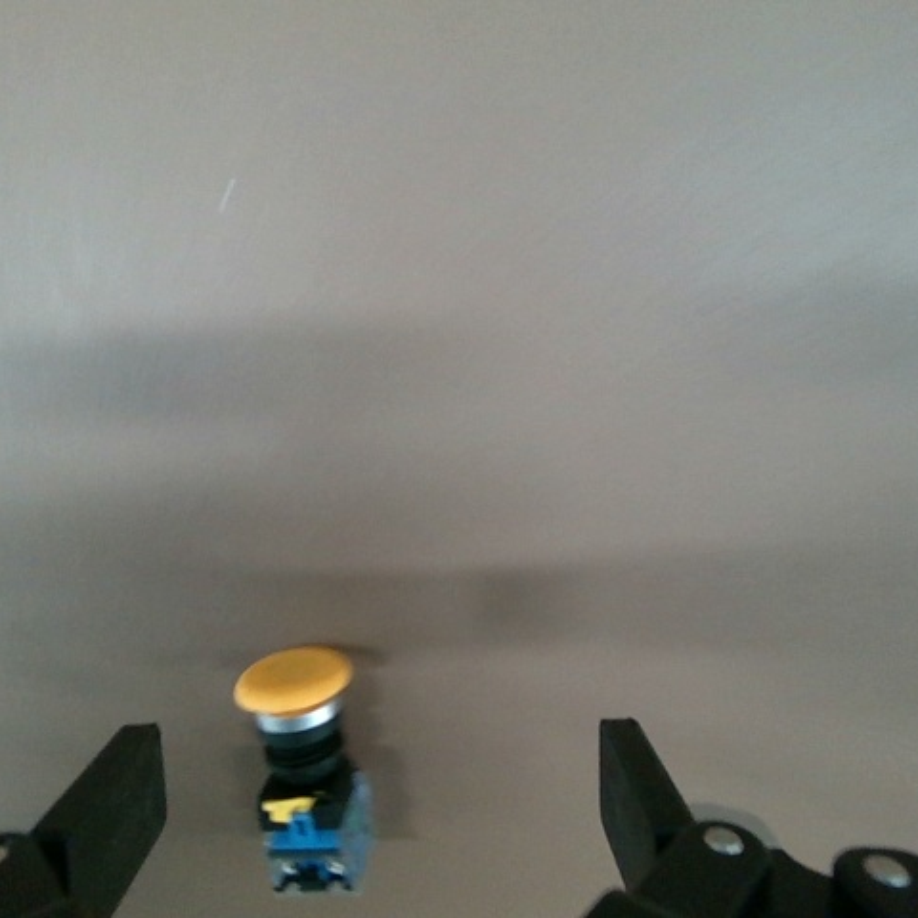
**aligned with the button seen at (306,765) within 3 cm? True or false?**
False.

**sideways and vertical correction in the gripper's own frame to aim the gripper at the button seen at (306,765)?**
3 cm left; 5 cm down.

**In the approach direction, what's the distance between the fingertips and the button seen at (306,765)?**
8 cm.

